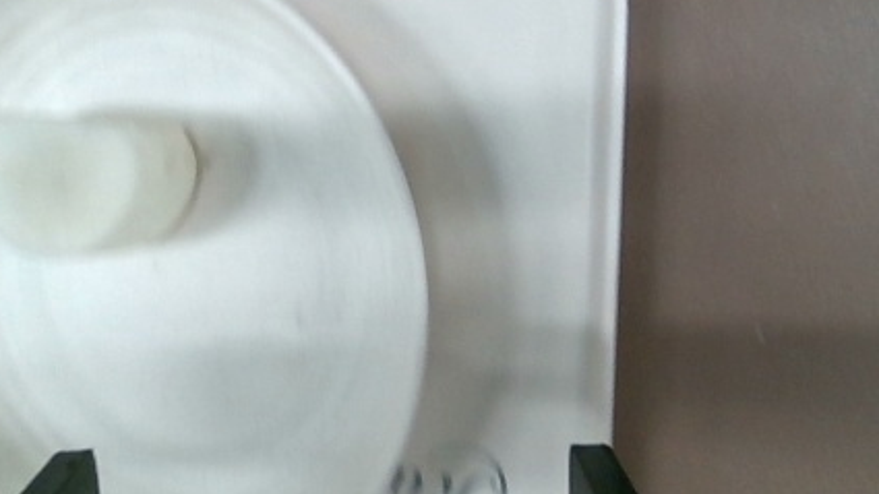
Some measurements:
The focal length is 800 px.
State the up/down offset of the bun at (89, 182) from the gripper's pointing line in the gripper's own frame. Give it in inches.
1.9 inches up

For alignment with the tray at (528, 85), would you move the gripper left or right?
right

Would a move to the left bring the gripper in line with the bun at (89, 182)? Yes or no?
yes

How far does the hand have to reach forward to get level with the bun at (89, 182) (inches)?
2.6 inches

Depth of the tray at (528, 85) from the viewer (inches)?
8.3 inches

